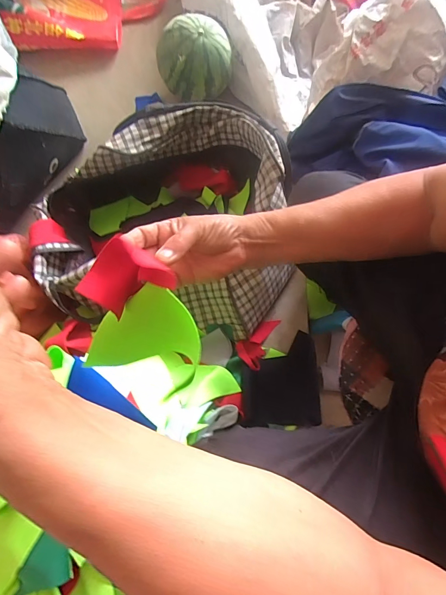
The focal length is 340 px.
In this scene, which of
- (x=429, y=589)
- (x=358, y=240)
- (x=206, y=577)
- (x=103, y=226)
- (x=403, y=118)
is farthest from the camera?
(x=103, y=226)

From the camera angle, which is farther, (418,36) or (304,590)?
(418,36)

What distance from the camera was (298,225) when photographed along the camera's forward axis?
349 millimetres

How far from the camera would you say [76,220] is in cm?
70.2

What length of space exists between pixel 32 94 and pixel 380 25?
64.9 centimetres

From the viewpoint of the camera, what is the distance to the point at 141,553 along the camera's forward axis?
13.0 cm

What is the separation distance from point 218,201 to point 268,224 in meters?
0.36

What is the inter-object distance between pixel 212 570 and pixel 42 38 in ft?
3.85

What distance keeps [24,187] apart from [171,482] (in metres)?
0.67

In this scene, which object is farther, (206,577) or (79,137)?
(79,137)

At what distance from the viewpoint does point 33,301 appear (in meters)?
0.62

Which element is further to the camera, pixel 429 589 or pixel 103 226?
pixel 103 226

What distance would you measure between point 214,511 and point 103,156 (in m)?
0.61

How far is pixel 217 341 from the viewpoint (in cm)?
63.3

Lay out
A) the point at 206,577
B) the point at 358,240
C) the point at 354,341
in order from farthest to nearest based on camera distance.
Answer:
the point at 354,341 > the point at 358,240 > the point at 206,577

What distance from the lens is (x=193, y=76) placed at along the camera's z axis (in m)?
0.76

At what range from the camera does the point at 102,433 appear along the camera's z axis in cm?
15.4

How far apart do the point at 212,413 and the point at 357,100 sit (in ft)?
2.00

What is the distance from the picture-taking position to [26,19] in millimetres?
862

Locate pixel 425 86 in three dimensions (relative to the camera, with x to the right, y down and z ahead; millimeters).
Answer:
(379, -395, 643)

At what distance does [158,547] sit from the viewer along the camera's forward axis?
0.13 meters

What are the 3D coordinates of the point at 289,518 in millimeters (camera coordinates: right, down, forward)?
(31, 104, 161)

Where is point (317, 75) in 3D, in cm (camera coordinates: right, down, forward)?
(18.3, -43.0, 66.5)
